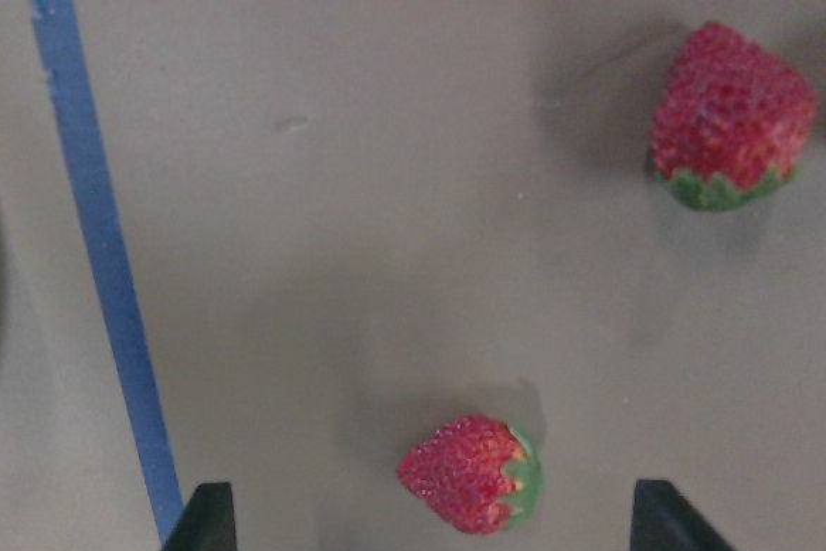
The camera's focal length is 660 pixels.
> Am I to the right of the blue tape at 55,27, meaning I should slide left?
Yes
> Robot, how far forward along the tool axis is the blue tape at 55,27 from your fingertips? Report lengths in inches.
0.2 in
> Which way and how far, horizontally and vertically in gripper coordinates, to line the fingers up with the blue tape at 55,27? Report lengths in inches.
3.3 in left; 4.2 in up
